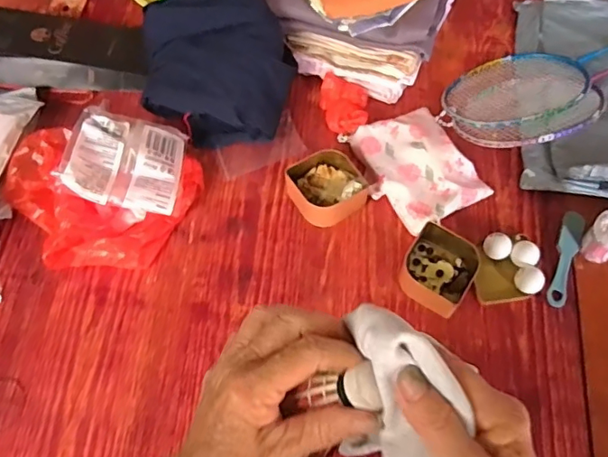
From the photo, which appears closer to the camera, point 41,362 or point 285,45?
point 41,362

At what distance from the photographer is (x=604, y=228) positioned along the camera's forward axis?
0.77 meters

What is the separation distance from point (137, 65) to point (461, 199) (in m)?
0.63

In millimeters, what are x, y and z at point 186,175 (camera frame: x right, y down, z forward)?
(-185, -83, 852)

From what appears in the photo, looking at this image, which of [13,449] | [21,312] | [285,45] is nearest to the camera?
[13,449]

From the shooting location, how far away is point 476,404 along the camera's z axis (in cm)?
27.1

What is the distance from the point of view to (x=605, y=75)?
91.8cm

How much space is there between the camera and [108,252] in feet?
2.58

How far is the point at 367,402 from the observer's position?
0.923 feet

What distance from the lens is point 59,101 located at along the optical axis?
98.9 centimetres

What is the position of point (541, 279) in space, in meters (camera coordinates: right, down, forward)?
(0.340, 0.073, 0.774)

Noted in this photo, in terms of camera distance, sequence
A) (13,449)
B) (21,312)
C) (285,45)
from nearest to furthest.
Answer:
(13,449) → (21,312) → (285,45)

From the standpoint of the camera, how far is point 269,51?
0.85 metres

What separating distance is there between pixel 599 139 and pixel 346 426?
767mm

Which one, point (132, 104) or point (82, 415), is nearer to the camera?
point (82, 415)

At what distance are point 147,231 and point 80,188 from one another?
0.370 ft

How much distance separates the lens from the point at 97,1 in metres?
1.10

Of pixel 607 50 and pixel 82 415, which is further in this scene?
pixel 607 50

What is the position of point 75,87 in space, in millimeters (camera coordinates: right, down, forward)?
(-427, -264, 1010)

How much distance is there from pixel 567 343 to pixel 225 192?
0.56 meters

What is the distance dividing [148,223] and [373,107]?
0.43 metres

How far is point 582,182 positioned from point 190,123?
632 mm

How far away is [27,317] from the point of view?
0.80 metres
